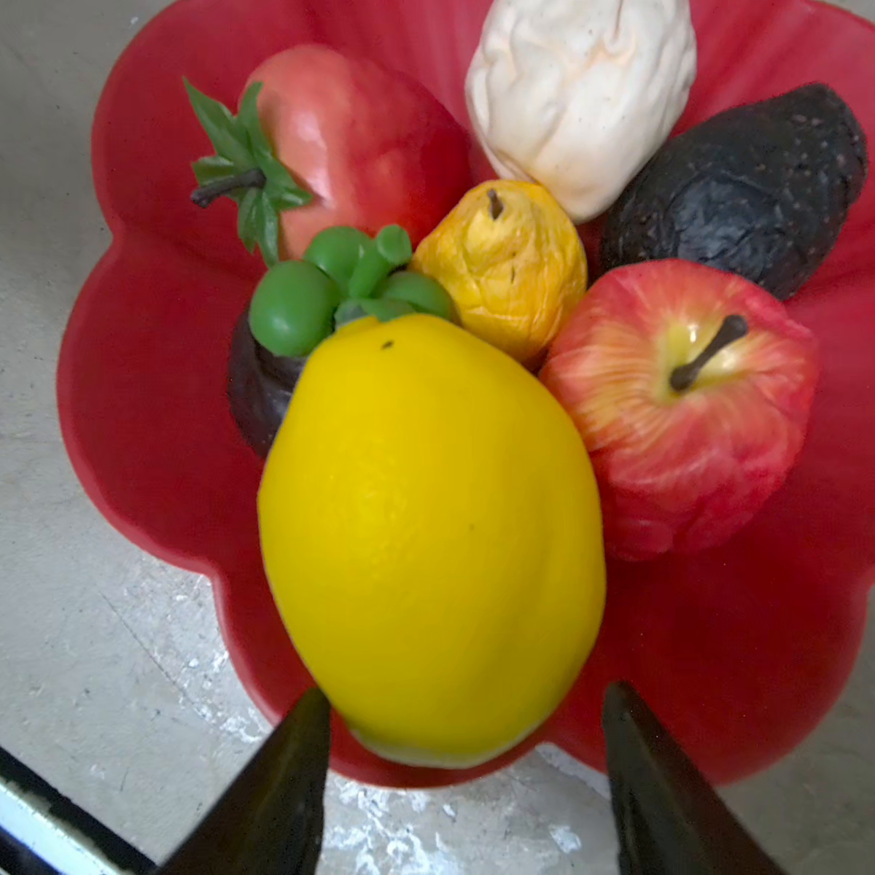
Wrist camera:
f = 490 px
### Should someone behind the camera, looking the same way, grab the dark green-topped fruit @ (x=296, y=303) with their left or right hand if they want to reach across their body?
right

### Would the horizontal pixel coordinate of the centre be smaller than that of the apple @ (x=686, y=402)?
yes

### Hauling the apple @ (x=686, y=402) over to the dark green-topped fruit @ (x=296, y=303), which side of the apple @ (x=686, y=402) is the leading side, left or right?
left

